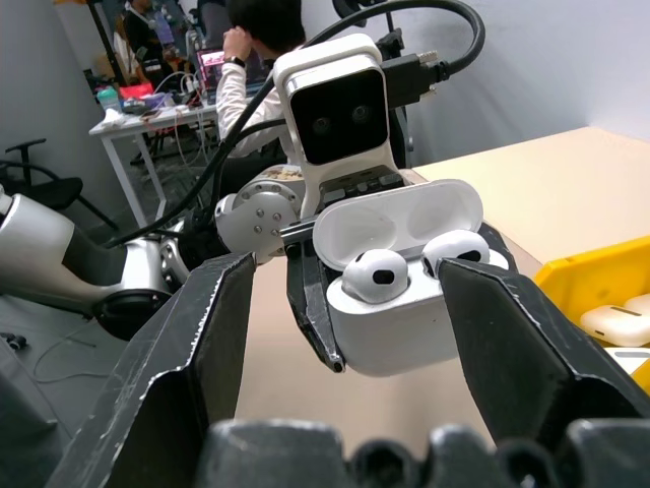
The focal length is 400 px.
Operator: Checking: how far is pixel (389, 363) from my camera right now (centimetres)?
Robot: 12.1 centimetres
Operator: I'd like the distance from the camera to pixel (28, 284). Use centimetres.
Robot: 26.7 centimetres
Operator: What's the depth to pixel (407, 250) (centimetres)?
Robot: 14.1 centimetres
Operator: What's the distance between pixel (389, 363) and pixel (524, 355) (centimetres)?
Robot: 5.8 centimetres
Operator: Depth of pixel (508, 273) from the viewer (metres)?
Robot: 0.079 metres
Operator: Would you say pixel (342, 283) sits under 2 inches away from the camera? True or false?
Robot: false
